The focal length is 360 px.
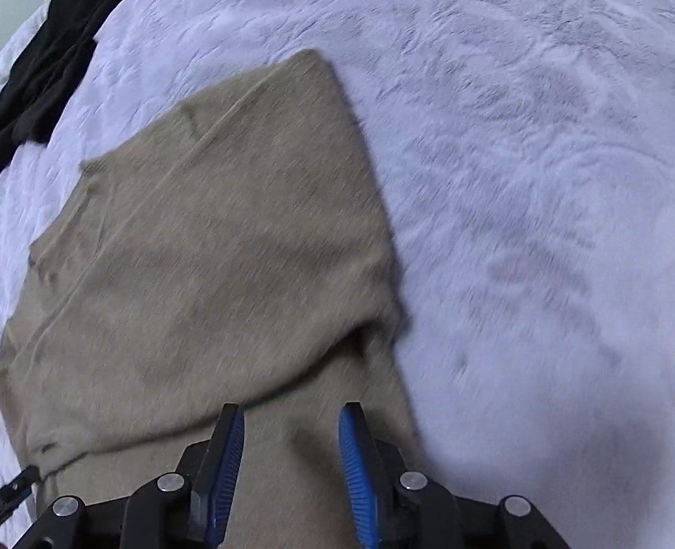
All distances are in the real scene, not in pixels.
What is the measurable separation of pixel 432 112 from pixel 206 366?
14.5 centimetres

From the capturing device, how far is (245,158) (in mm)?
152

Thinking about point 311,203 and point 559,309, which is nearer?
point 559,309

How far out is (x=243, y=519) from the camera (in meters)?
0.13

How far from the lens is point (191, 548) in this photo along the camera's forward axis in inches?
2.08

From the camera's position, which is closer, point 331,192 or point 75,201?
point 331,192

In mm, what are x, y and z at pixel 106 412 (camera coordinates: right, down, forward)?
(-140, 81, 172)

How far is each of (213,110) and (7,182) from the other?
18.83 inches

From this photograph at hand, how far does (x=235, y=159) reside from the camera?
0.15 m

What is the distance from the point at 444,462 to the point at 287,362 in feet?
0.23

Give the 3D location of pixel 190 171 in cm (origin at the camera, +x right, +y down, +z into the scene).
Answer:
(-7.1, -5.3, 16.2)

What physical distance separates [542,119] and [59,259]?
0.32m

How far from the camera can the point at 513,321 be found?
10.5 centimetres

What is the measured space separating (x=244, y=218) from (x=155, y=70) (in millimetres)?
171

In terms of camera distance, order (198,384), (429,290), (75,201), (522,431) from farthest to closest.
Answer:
1. (75,201)
2. (198,384)
3. (429,290)
4. (522,431)

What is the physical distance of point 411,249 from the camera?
0.13 metres

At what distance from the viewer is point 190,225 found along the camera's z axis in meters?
0.16

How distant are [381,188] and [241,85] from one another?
0.335 feet

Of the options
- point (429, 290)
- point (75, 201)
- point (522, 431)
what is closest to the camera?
point (522, 431)

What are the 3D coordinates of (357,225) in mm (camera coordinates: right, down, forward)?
(7, -18, 131)

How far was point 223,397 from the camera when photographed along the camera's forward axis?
0.14 meters

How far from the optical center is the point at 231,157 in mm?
155

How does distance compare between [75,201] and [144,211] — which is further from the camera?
[75,201]
